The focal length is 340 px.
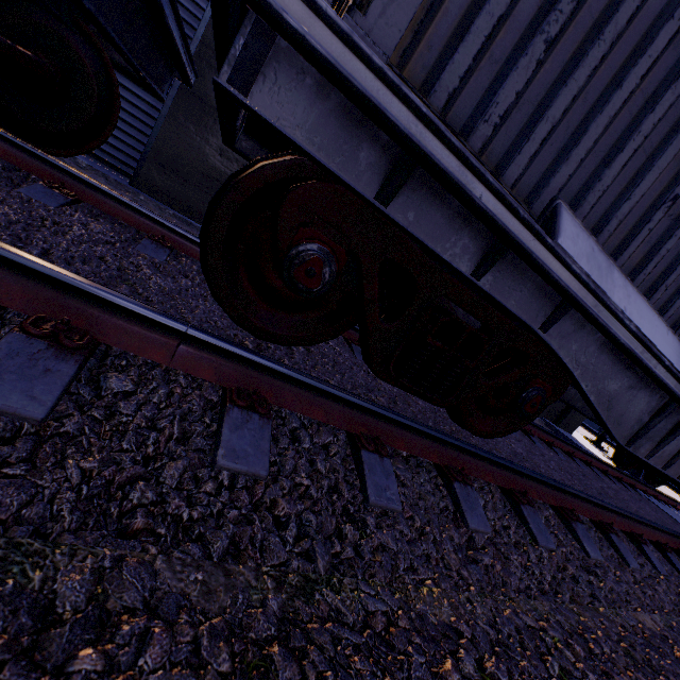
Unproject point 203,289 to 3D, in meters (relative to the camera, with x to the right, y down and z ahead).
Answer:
(-1.12, -0.42, 2.80)

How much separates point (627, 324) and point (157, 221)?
376 cm

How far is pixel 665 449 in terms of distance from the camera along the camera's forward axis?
11.1ft

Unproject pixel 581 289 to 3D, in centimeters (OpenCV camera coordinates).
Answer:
(140, -29, 197)

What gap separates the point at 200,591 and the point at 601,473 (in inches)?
348

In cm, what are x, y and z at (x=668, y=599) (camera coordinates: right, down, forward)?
(292, 231, 302)

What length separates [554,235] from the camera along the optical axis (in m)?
1.80

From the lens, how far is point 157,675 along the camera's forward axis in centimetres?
72

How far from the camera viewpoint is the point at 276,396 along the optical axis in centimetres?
174

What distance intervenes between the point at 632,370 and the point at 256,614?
10.2 ft

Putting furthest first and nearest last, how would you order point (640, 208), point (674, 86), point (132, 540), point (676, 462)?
point (676, 462) → point (640, 208) → point (674, 86) → point (132, 540)

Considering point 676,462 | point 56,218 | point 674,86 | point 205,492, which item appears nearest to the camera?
point 205,492

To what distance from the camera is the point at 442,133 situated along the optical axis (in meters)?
1.37

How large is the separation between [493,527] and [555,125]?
7.67ft

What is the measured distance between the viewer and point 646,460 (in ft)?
11.0

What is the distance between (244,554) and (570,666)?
5.16 feet

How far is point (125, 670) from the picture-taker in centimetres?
72

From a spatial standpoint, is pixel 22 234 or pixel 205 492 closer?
pixel 205 492

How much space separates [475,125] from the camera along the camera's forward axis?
1614 millimetres

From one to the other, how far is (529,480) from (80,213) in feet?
13.9

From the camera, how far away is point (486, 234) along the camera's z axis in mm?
1785

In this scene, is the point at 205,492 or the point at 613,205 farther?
the point at 613,205

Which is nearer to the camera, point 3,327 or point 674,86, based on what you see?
point 3,327
